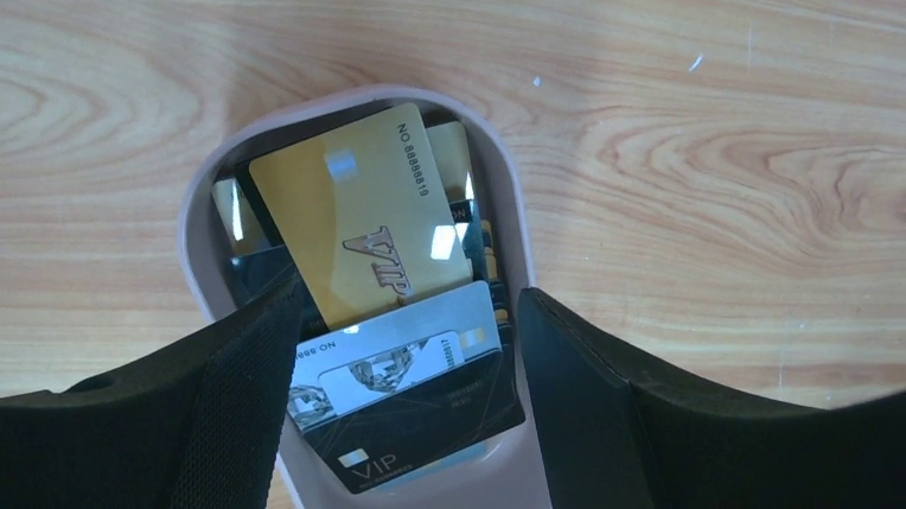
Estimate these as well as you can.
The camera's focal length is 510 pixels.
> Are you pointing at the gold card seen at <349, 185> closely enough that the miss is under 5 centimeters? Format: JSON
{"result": true}
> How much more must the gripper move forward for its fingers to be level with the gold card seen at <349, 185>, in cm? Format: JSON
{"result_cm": 3.1}
